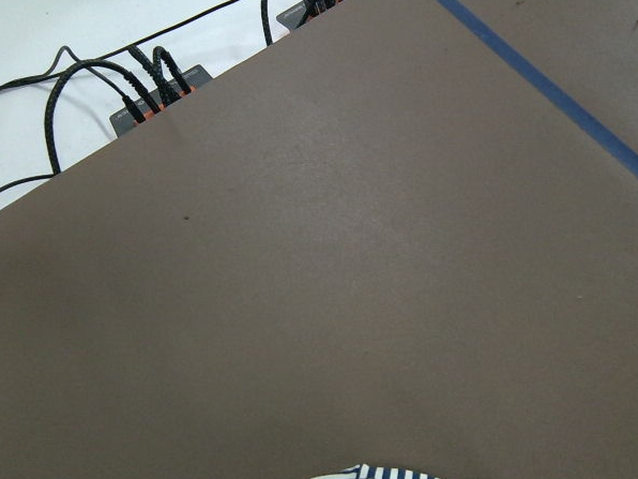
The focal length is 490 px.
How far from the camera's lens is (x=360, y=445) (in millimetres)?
225

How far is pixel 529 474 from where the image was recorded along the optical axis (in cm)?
21.2

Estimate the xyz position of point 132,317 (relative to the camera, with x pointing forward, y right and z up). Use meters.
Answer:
(0.265, -0.099, -0.042)

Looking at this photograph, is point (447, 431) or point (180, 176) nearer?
point (447, 431)

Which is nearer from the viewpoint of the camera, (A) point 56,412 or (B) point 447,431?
(B) point 447,431

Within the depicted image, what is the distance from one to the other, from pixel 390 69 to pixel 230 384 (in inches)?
8.23

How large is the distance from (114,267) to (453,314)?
0.186 meters

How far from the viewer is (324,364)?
24.1 centimetres

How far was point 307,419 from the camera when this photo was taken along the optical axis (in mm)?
232

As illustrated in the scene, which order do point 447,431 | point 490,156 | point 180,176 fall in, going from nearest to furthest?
point 447,431
point 490,156
point 180,176

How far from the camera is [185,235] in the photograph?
0.924 ft

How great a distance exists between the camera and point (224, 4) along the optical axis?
1.577 feet

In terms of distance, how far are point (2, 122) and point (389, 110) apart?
15.36 inches

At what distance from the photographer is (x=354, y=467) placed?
219 millimetres

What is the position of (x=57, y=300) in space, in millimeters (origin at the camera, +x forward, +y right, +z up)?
(275, -144, -34)

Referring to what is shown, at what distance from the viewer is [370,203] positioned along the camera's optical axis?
0.900 feet

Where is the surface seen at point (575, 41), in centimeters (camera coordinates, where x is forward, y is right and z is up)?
(30.0, 15.7, 12.1)

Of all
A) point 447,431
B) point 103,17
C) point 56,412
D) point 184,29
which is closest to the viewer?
point 447,431

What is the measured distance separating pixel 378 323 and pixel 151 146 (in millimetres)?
179

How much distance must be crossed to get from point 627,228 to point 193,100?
0.263m

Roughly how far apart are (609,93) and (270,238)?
212mm

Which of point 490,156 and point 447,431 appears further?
point 490,156

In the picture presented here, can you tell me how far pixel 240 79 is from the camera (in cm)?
32.2
